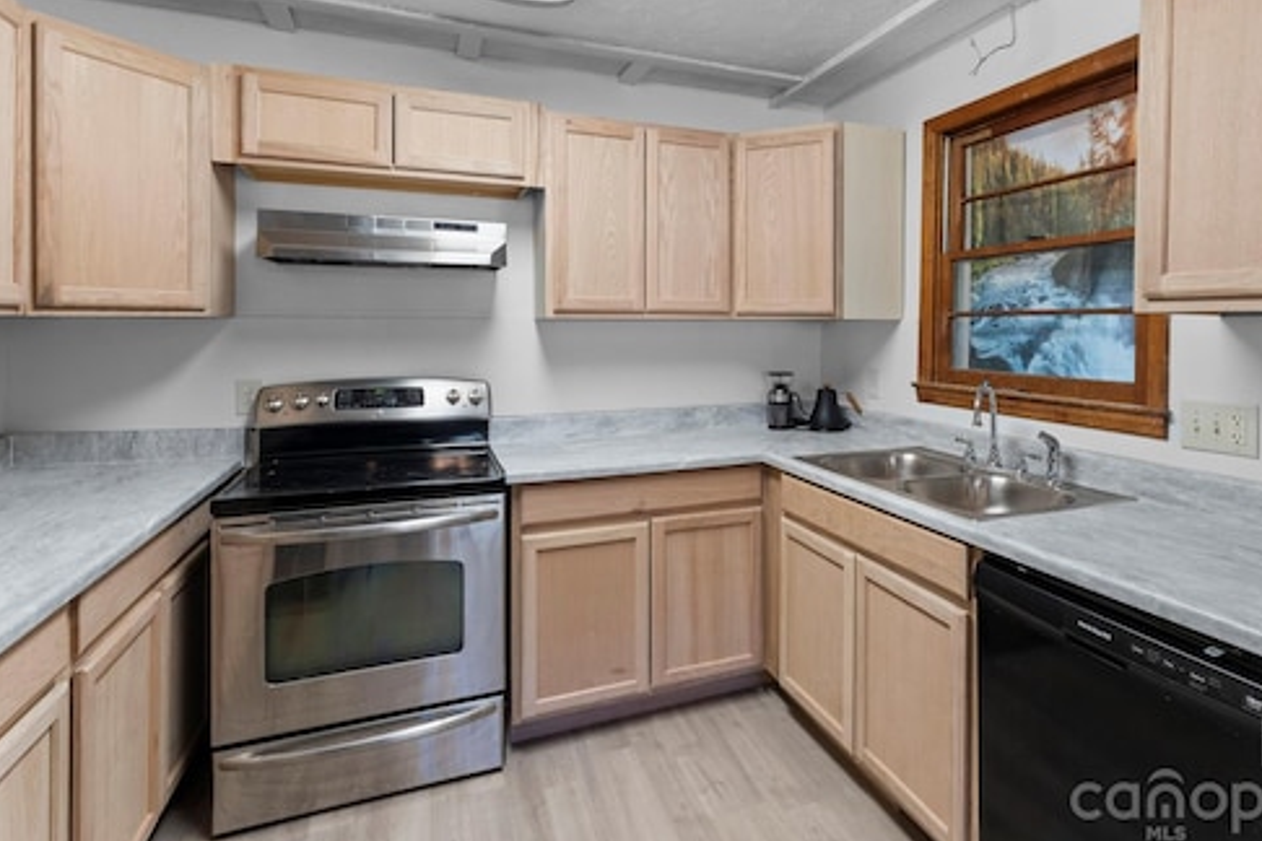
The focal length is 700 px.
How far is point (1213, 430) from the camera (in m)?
1.678
